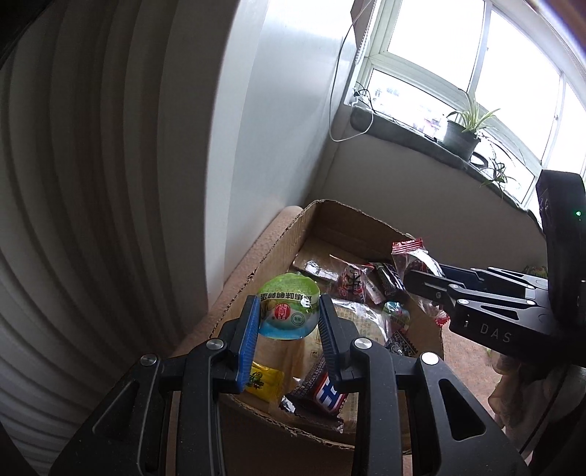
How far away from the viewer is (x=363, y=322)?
0.18 meters

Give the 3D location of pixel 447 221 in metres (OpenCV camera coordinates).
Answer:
(0.582, -0.081, 0.676)

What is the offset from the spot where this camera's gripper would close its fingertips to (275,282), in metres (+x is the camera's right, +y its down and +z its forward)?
(-0.007, -0.012, 0.003)

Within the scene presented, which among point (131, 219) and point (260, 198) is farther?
point (260, 198)

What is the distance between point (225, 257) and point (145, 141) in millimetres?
133

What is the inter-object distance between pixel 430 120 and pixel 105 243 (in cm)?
164.4

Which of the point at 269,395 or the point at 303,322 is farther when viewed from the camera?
the point at 269,395

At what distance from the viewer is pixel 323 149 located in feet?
2.14

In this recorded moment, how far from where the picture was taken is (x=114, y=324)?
228 mm

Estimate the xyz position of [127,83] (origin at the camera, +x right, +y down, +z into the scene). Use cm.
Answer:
(-10.5, -10.4, 8.9)

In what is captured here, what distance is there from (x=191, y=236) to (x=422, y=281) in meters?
0.17

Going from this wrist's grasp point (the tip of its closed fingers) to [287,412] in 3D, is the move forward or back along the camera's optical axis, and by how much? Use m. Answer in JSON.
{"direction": "back", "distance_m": 0.026}

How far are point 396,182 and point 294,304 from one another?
2.337 feet

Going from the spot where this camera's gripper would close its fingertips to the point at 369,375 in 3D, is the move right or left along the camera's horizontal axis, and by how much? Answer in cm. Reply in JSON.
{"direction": "right", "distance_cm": 2.6}

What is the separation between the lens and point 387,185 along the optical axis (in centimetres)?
69.7

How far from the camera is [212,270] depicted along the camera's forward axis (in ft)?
0.58

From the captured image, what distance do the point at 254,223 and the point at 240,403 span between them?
0.21 m

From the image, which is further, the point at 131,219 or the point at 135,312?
the point at 135,312

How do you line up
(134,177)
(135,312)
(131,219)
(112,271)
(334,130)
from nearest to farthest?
(134,177)
(131,219)
(112,271)
(135,312)
(334,130)

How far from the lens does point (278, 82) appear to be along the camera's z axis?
15.9cm

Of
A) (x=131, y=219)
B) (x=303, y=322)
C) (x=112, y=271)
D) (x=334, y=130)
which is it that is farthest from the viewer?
(x=334, y=130)

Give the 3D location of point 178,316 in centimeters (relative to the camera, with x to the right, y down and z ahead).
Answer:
(-13.0, 8.6, 23.4)

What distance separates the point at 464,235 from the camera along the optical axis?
0.67 m

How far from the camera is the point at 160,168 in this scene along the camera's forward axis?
0.12m

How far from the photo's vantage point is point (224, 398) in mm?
96

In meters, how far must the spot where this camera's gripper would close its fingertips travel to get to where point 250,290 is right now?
0.04

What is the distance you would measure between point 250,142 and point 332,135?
594 mm
